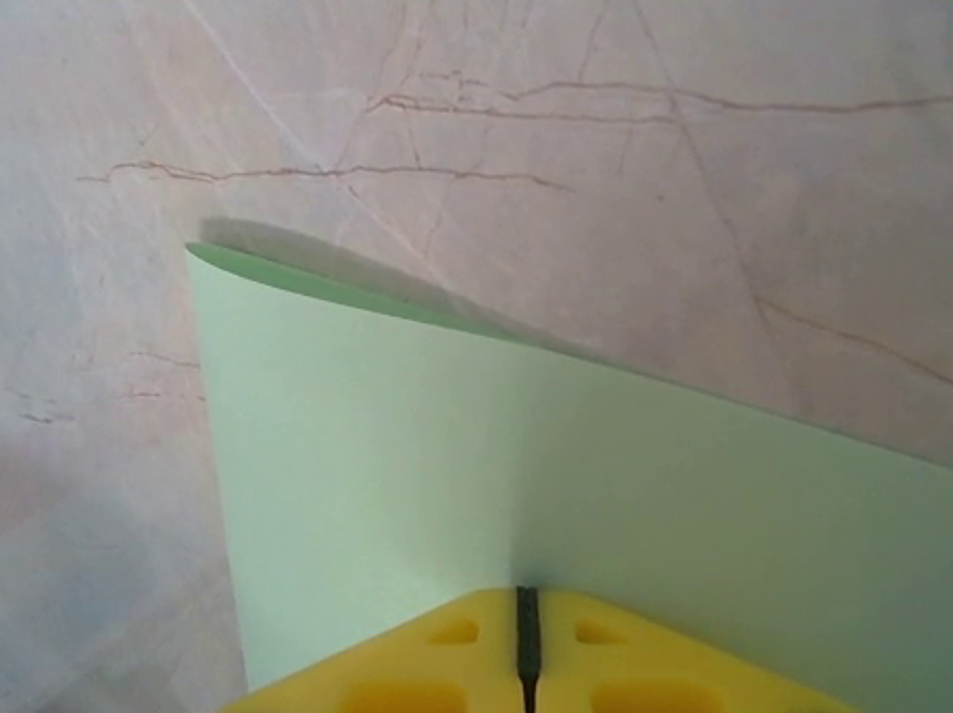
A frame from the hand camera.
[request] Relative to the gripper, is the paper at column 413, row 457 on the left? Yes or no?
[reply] Yes
